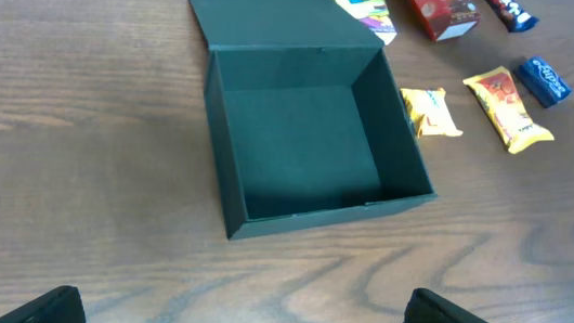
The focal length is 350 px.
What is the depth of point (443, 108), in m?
0.446
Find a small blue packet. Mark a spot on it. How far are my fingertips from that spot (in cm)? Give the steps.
Where the fingertips would meet: at (237, 307), depth ≈ 9.5 cm
Small blue packet: at (545, 79), depth ≈ 51.2 cm
Ahead = object depth − fingertip depth = 51.2 − 9.5 = 41.7 cm
Right of the fingertips ≈ 44.9 cm
Down from the fingertips ≈ -18.6 cm
Distance = √(ahead² + right² + down²) = √(41.7² + 44.9² + (-18.6)²) = 64.0 cm
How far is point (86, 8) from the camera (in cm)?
43.3
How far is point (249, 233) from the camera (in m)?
0.349
